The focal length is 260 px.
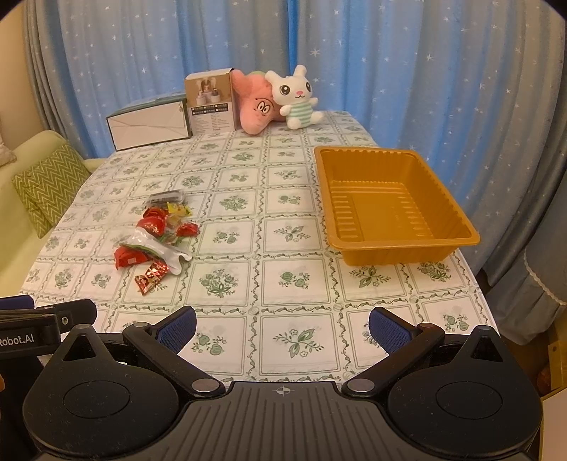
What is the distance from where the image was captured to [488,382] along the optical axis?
1.83 inches

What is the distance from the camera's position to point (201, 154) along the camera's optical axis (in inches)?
24.57

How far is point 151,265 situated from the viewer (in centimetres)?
34.8

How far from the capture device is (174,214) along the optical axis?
0.431 metres

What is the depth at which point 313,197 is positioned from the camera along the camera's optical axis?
0.471 metres

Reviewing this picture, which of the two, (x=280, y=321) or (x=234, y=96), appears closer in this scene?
(x=280, y=321)

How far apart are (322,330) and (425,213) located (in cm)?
28.4

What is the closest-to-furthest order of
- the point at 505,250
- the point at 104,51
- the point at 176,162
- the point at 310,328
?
the point at 310,328, the point at 176,162, the point at 104,51, the point at 505,250

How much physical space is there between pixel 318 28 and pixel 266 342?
894 millimetres

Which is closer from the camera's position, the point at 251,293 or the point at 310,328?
the point at 310,328

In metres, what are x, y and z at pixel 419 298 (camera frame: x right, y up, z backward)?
(0.178, -0.069, -0.310)

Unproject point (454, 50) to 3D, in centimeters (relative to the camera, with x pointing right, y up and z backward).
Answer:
(58.8, 66.7, -57.6)

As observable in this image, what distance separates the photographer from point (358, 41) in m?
0.685

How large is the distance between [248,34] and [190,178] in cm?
62.9

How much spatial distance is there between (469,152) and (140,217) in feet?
3.871

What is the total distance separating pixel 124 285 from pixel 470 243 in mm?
484

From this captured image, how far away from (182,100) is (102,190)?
331 millimetres

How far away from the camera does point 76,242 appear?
0.413 m

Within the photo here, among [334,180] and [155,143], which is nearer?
[334,180]

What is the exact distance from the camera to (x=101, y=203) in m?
0.504

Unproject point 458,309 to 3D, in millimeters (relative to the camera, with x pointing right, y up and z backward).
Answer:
(234, -85, -289)

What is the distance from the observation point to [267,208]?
45.1 cm

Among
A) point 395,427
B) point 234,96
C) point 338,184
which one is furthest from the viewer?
point 234,96
